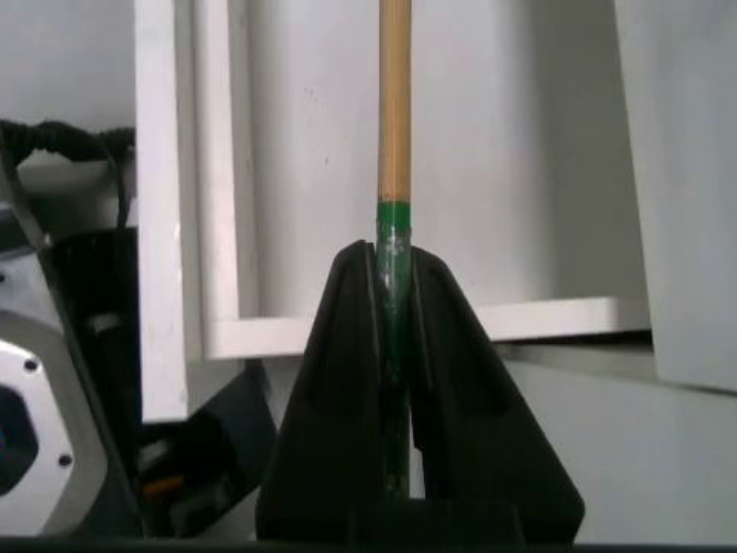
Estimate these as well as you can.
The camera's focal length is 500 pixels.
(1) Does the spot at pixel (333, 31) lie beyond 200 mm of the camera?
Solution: yes
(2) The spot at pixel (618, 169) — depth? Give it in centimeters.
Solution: 40.6 cm from the camera.
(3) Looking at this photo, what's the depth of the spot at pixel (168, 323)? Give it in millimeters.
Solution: It's about 216 mm away.
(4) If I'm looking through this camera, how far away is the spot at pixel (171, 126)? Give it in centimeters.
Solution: Estimated at 21.8 cm.
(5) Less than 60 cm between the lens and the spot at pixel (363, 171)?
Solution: yes
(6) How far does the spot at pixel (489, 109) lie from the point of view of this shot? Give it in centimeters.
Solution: 40.3 cm.
